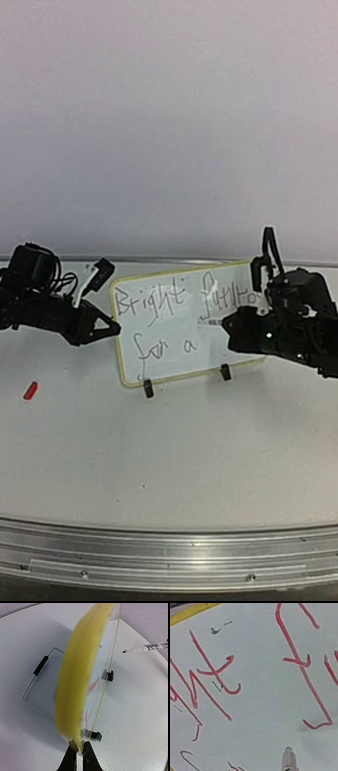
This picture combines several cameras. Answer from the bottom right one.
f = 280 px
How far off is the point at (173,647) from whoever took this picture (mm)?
The depth of the point at (173,647) is 174 mm.
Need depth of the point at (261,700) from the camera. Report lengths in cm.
In camera coordinates, the point at (261,700) has a depth of 17.8 cm.
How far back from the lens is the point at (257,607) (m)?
From the lens, the point at (257,607) is about 0.142 m away.
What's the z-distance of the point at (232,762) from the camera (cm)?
The point at (232,762) is at a depth of 22.6 cm.
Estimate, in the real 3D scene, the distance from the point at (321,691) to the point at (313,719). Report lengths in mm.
The direct distance between the point at (321,691) and the point at (313,719) works out to 23 mm.
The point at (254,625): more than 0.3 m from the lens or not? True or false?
False.
